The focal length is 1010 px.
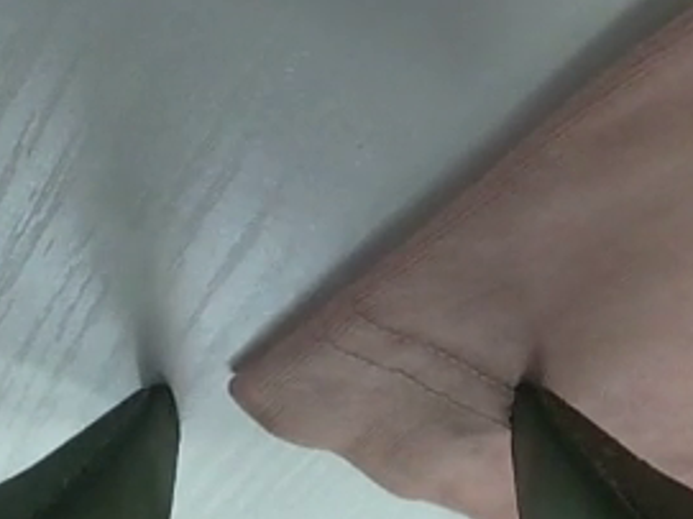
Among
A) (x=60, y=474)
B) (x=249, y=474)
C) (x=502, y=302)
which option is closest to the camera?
(x=60, y=474)

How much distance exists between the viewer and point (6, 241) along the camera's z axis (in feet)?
0.412

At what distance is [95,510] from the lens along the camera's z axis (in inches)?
4.08

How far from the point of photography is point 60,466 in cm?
10.8

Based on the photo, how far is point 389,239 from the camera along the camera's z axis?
0.128 meters

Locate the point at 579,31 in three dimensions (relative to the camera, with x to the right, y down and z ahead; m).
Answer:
(0.025, -0.024, 0.108)

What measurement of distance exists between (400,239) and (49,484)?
0.052 m

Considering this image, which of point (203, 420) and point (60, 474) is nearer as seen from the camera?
point (60, 474)

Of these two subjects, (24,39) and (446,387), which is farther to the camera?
(446,387)

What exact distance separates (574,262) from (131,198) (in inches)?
2.24

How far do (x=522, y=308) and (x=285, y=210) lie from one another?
0.118ft

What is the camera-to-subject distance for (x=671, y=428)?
0.512 feet

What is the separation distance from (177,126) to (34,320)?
3.9cm

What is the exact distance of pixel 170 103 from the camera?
0.367ft

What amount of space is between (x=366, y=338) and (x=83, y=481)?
49 mm

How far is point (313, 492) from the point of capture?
0.543 feet

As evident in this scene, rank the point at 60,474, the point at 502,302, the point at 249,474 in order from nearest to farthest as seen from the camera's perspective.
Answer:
the point at 60,474
the point at 502,302
the point at 249,474

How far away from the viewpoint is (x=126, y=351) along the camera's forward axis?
140mm

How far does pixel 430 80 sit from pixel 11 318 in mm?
66

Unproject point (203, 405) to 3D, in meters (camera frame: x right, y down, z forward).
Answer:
(-0.022, 0.022, 0.149)

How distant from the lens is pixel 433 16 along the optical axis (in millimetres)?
106

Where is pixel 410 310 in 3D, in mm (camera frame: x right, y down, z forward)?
(8, 7, 136)

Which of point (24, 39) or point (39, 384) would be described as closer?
point (24, 39)
